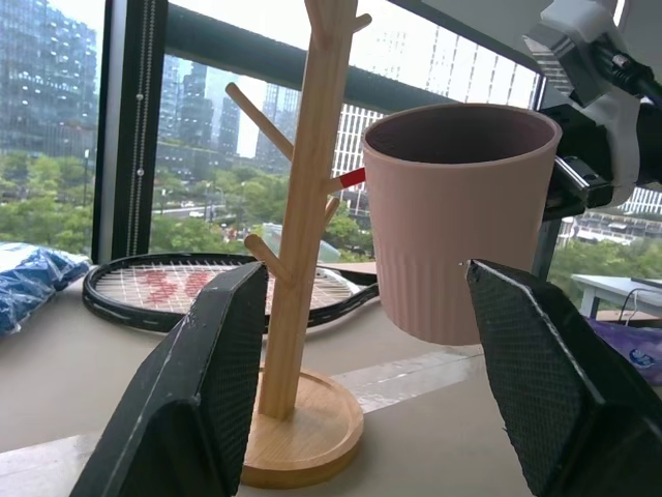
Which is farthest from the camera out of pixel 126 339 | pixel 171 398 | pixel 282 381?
pixel 126 339

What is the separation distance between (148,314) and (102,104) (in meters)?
0.490

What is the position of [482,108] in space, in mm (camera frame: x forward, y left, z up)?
(210, -78, 74)

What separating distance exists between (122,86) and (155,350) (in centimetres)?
70.7

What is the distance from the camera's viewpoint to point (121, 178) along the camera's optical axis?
68.4 centimetres

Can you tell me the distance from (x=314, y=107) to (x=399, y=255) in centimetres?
9.0

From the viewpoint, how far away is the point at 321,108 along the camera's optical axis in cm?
21.4

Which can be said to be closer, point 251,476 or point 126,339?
point 251,476

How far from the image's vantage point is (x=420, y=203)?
0.174 m

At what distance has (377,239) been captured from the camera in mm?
219

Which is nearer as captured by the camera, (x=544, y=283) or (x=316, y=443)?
(x=544, y=283)

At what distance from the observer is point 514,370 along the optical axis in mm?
78

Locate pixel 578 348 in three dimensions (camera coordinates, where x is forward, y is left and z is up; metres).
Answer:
(0.063, -0.039, -0.015)

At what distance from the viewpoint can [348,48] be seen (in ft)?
0.689

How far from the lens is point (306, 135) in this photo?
0.220 m

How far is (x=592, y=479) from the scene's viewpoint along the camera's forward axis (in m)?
0.061

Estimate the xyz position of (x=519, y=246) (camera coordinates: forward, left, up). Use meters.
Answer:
(0.182, -0.084, 0.001)

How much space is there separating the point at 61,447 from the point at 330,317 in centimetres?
28.7

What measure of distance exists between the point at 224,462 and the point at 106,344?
0.339 meters

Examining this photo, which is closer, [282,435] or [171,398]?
[171,398]

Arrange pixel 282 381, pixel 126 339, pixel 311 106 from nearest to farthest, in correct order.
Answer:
1. pixel 311 106
2. pixel 282 381
3. pixel 126 339

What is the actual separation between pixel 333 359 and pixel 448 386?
10.6 centimetres

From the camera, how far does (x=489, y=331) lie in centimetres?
9.2
